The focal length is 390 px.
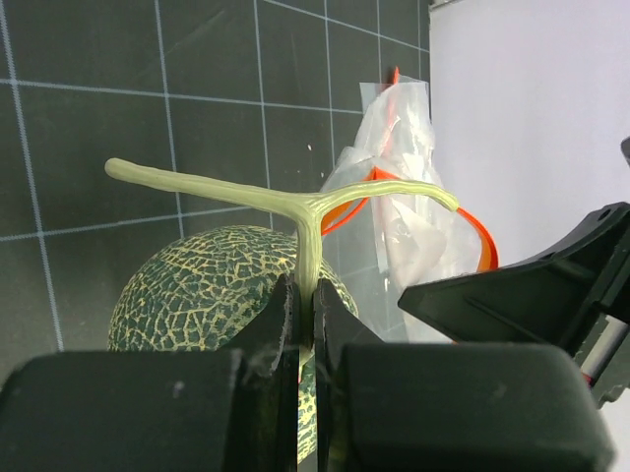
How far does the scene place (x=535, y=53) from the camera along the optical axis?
57.2 centimetres

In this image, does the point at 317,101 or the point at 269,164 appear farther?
the point at 317,101

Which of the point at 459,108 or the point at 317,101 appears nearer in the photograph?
the point at 317,101

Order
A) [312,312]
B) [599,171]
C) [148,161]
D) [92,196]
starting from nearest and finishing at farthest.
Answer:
[312,312] → [92,196] → [148,161] → [599,171]

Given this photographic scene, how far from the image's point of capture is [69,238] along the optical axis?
0.298 metres

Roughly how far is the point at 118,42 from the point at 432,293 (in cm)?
31.1

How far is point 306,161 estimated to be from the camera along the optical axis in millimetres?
460

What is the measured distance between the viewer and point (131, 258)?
0.332 m

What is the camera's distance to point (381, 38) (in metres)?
0.539

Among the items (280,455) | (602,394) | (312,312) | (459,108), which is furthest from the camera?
(459,108)

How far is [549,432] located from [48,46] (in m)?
0.364

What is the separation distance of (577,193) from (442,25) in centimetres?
36.0

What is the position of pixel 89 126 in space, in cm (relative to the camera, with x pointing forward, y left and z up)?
(30.2, 17.9, 8.8)

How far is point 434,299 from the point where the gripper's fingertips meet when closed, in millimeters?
98

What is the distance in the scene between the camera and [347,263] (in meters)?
0.526

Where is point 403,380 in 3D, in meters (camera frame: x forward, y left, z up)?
(0.032, -0.007, -0.012)

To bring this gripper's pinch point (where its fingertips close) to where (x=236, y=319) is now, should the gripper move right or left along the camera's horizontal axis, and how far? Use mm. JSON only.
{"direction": "left", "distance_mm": 26}

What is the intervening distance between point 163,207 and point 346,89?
0.286 m

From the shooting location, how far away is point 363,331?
0.298 ft

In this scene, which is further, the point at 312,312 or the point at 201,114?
the point at 201,114

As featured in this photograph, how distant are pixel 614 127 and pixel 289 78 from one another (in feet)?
1.460

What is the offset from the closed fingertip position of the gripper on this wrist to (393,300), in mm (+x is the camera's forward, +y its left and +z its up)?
(455, -124, -79)

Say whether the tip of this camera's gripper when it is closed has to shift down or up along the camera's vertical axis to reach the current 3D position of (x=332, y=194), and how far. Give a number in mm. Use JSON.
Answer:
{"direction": "up", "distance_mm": 33}

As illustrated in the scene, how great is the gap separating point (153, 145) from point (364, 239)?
30.8 cm

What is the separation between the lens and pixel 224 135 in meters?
0.385

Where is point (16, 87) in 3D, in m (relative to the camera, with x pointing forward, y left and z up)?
(0.270, 0.211, 0.107)

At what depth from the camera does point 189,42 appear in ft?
1.155
